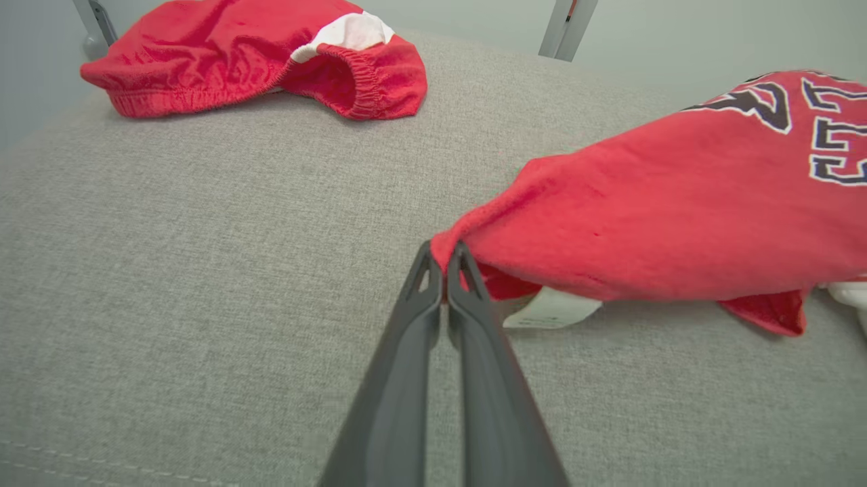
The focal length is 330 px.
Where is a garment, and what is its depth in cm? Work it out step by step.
Position in the image: (208, 53)
Edges: (104, 57), (421, 60)
Apparent size = √((421 − 104)² + (60 − 57)²) = 317 px
Real size ≈ 21.0 cm
Distance = focal length × real size / apparent size = 330 × 21.0 / 317 = 21.9 cm
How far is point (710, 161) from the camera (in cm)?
16.3
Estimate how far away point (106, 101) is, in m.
0.223
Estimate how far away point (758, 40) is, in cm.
62.2
